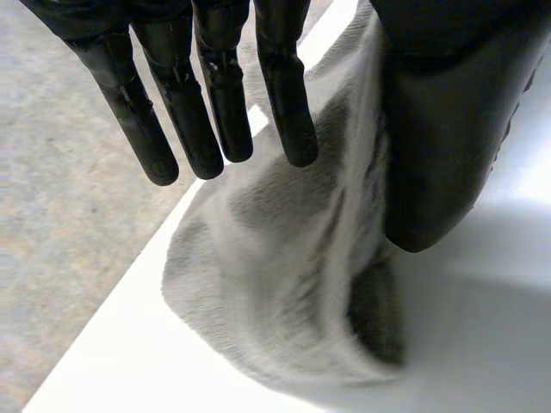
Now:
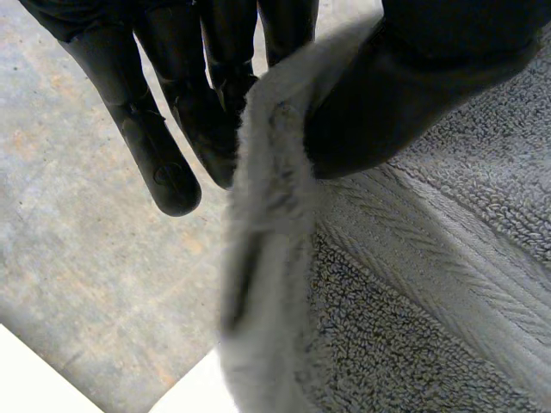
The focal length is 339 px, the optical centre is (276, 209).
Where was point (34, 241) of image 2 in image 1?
out of view
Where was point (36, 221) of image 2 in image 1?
out of view
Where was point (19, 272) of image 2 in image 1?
out of view
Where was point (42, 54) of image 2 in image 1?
out of view
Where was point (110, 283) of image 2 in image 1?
out of view
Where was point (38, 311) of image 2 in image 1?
out of view
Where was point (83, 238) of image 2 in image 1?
out of view
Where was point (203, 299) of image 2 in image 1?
[43, 301]
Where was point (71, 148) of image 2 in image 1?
out of view
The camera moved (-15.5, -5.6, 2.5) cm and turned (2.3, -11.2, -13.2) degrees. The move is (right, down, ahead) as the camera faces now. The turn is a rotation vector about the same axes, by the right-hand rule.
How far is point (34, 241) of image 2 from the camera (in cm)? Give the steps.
In image 1: out of view, so can't triangulate
Estimated depth ≈ 45.9 cm
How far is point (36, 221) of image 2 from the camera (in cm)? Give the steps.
In image 1: out of view, so can't triangulate
Estimated depth ≈ 45.9 cm
